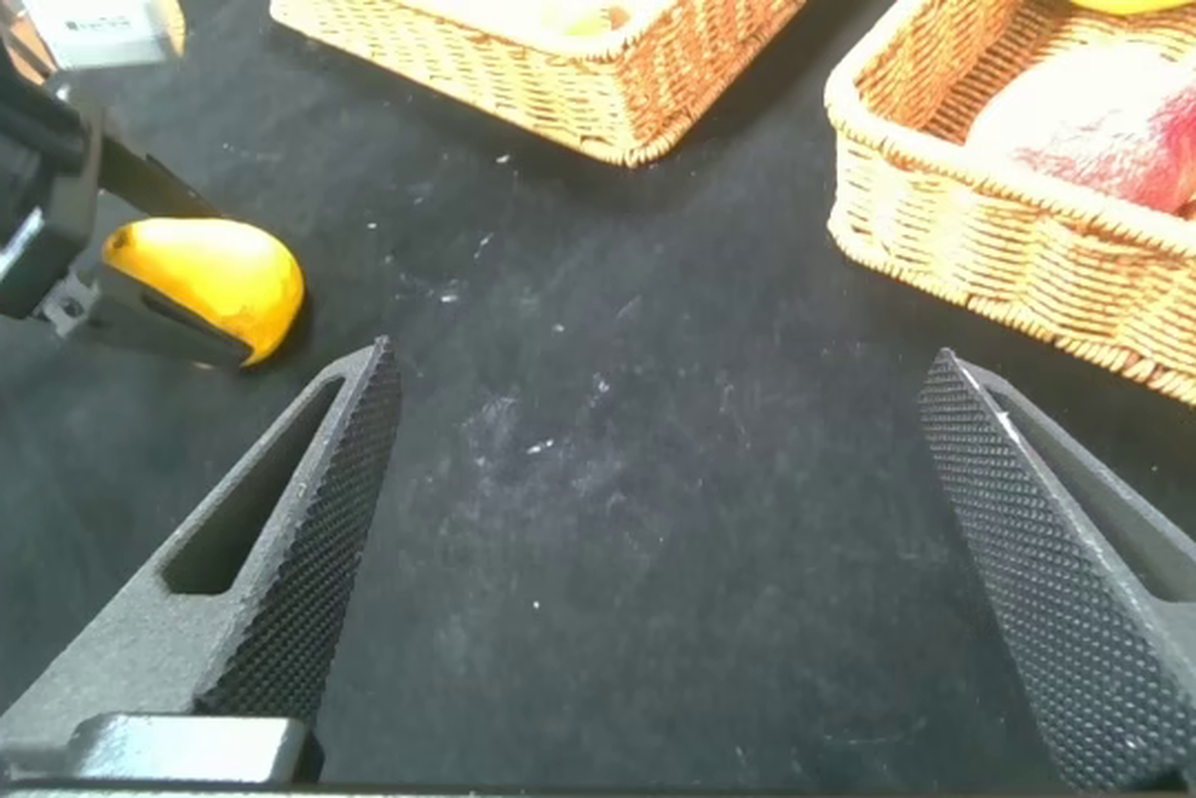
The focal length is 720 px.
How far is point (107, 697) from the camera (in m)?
0.069
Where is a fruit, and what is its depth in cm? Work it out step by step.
Location: (1095, 120)
Endpoints: (1078, 182), (1121, 47)
Apparent size = sqrt((1121 - 1078)^2 + (182 - 47)^2) = 142 px
True size: about 4.3 cm
Depth = focal length * true size / apparent size = 720 * 4.3 / 142 = 21.8 cm
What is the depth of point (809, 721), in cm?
22.0
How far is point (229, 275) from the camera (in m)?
0.334
